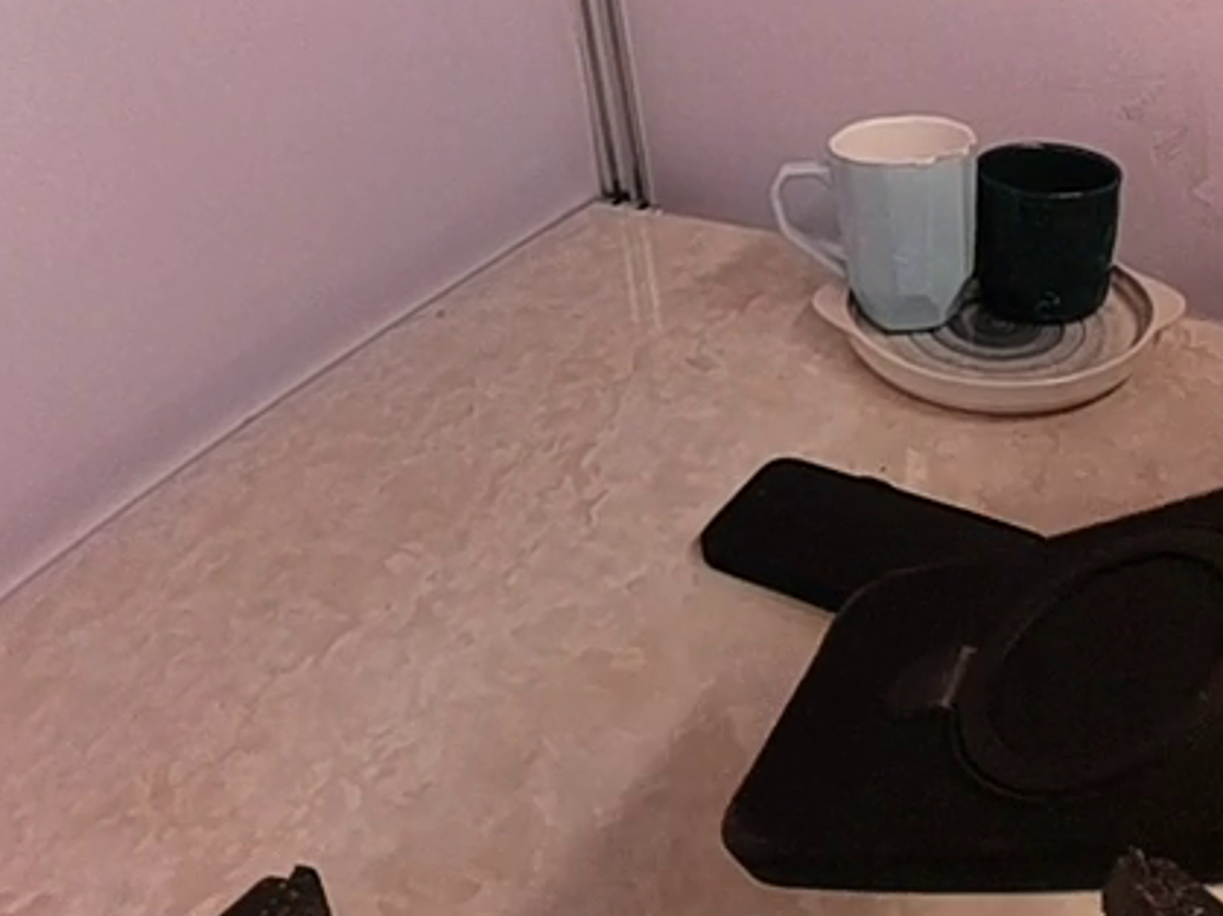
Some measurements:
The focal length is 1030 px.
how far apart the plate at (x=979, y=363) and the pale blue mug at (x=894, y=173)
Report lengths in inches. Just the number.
4.6

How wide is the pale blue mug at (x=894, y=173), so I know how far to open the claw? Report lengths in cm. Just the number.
11.1

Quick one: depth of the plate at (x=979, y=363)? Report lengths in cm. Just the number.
56.2

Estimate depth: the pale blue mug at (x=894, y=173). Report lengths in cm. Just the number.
52.5

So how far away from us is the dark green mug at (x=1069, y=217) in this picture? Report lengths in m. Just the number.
0.540

